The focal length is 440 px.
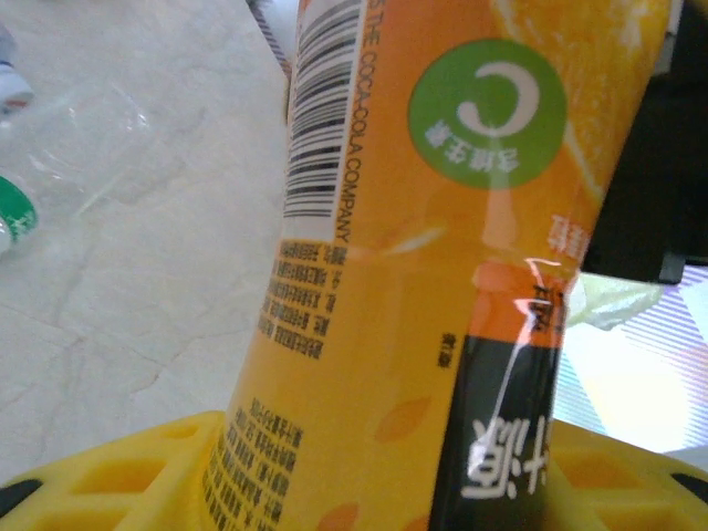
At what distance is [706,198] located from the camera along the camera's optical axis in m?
0.094

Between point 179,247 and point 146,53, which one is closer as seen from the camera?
point 179,247

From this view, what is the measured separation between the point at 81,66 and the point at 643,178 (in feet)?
1.341

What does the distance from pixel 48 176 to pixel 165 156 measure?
113mm

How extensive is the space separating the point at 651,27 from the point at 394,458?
59mm

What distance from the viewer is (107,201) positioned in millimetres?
321

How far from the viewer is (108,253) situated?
304 millimetres

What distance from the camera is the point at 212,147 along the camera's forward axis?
17.77 inches

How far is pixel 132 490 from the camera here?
0.065 m

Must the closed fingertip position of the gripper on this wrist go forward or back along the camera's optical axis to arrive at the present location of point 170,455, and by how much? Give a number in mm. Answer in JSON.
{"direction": "back", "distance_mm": 23}

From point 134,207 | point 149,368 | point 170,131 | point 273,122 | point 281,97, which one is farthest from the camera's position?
point 281,97

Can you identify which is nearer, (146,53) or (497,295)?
(497,295)

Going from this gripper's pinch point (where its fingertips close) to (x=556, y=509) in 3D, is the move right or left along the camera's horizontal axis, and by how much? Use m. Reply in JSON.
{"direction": "right", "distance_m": 0.026}

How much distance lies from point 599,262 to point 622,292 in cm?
29.1

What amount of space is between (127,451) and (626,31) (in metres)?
0.093

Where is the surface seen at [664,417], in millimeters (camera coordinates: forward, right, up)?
(607, 447, -213)

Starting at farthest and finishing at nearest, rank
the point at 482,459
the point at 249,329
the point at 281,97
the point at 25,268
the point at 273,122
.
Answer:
the point at 281,97
the point at 273,122
the point at 249,329
the point at 25,268
the point at 482,459

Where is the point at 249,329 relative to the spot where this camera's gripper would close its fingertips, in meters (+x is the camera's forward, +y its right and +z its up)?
(0.291, -0.087, -0.020)

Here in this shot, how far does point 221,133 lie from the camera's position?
1.552 feet

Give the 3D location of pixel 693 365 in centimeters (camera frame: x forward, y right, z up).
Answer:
(59.1, 47.5, -13.6)

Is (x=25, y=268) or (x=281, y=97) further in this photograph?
(x=281, y=97)

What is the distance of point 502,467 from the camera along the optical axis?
4.8 cm

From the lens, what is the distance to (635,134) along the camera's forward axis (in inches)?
4.10

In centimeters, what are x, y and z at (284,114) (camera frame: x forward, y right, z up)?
(61.4, -8.9, 21.6)

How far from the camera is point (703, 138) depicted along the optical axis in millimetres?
92

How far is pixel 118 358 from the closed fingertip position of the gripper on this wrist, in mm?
238

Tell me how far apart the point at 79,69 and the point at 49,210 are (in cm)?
14.4
